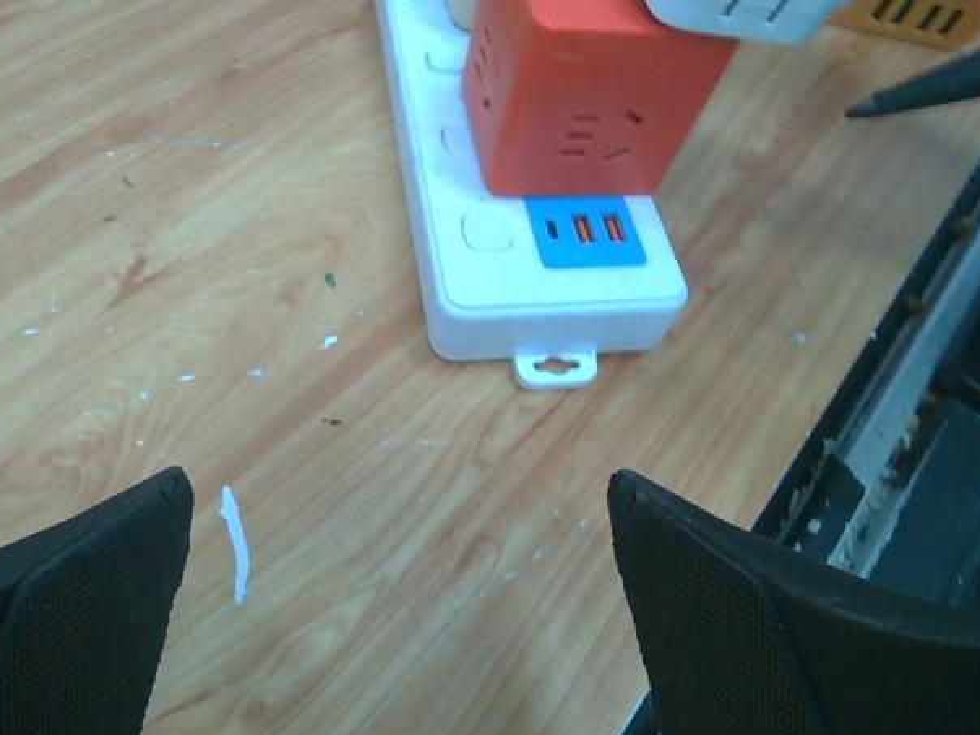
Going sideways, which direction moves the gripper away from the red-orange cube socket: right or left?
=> Left.
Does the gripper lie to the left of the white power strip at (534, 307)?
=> Yes.
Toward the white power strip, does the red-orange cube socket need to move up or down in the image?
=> Down.
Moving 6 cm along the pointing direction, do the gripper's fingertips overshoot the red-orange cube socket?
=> No.
